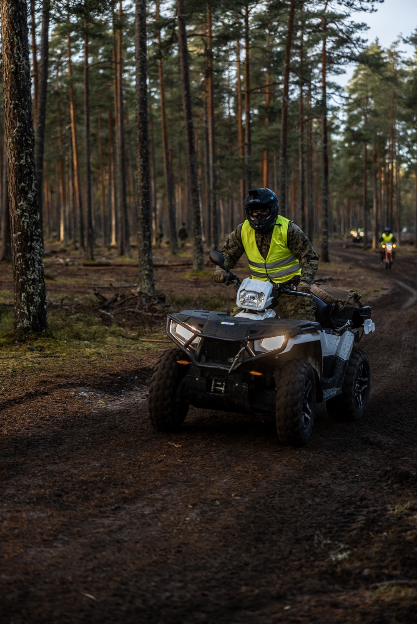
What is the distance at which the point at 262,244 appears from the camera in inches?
237

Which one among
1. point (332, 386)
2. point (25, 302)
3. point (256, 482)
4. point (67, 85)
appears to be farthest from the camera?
point (67, 85)

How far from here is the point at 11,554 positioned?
10.7 feet

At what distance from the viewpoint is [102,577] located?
3.03 metres

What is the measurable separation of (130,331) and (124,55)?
106 ft

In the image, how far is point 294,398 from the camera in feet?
16.4

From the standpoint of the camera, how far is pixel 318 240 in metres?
69.4

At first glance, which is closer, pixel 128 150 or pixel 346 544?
pixel 346 544

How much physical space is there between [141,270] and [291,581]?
1320cm

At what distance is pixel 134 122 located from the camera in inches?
1822

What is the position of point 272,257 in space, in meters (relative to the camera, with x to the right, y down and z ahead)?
(0.69, -0.58, 6.00)

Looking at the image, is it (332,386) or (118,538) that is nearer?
(118,538)

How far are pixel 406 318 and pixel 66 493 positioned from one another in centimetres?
1191

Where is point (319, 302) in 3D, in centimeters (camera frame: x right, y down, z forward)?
(127, -11, 645)

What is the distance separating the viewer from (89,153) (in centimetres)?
3117

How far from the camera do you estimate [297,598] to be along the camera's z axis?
2.86m

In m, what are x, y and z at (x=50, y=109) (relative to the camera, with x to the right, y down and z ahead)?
(-12.42, -15.98, 44.34)

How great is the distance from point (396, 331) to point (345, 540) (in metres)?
9.74

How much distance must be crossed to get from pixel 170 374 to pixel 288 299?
150cm

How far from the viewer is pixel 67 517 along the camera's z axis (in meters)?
3.76

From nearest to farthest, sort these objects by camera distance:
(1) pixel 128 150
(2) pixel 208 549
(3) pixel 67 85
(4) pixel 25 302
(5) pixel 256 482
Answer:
(2) pixel 208 549 → (5) pixel 256 482 → (4) pixel 25 302 → (3) pixel 67 85 → (1) pixel 128 150

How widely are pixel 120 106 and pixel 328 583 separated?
31150 millimetres
